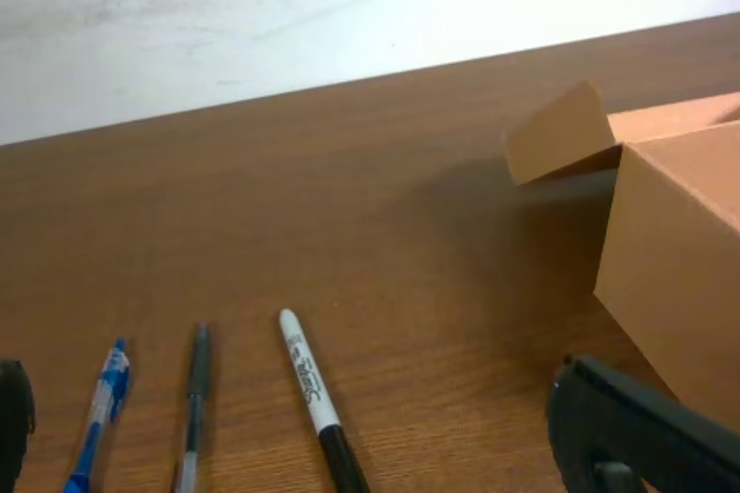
measured fingertip distance to the white marker (inches):
8.3
fingertips to the box seen at (712, 289) along approach axis (inches):
4.3
the box seen at (712, 289) L/R:
right
